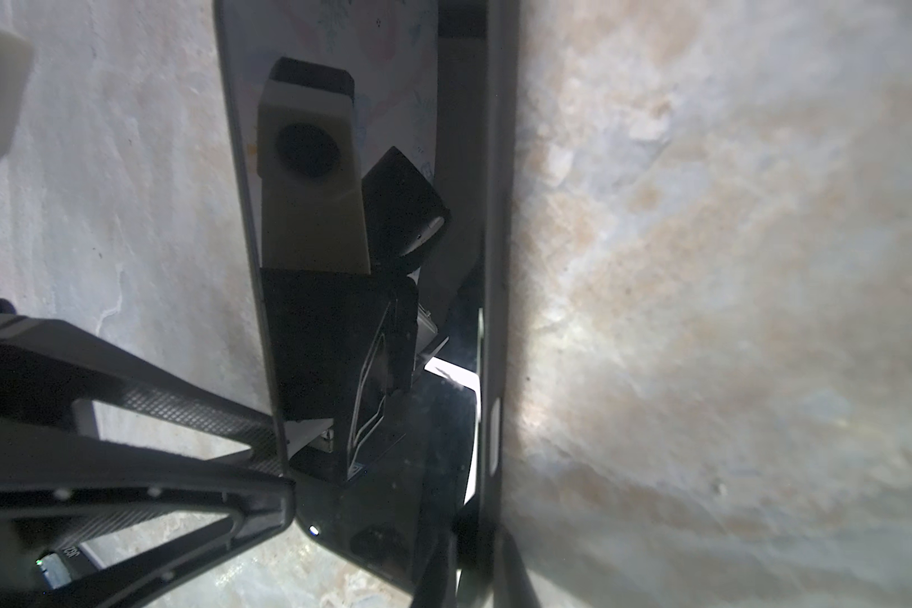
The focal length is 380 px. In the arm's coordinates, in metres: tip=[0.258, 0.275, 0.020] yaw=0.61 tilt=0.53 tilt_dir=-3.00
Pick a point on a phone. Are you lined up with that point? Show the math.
Phone: pixel (370, 90)
Going straight down, the gripper lands at: (477, 544)
Offset right in the picture: about -0.024 m
Offset up in the picture: about 0.101 m
Picture right, in the arm's axes = (cos(yaw), sin(yaw)) = (cos(0.61), sin(0.61)) = (0.820, 0.573)
Picture up, in the arm's axes = (-sin(yaw), cos(yaw)) = (-0.573, 0.820)
Move = offset right * picture right + offset up * picture up = -0.024 * (0.820, 0.573) + 0.101 * (-0.573, 0.820) = (-0.078, 0.069) m
New position = tip + move = (0.258, 0.275) + (-0.078, 0.069) = (0.180, 0.344) m
Distance to move = sqrt((-0.078)^2 + 0.069^2) = 0.104 m
Lined up (within 0.02 m)? 0.104 >= 0.02, so no
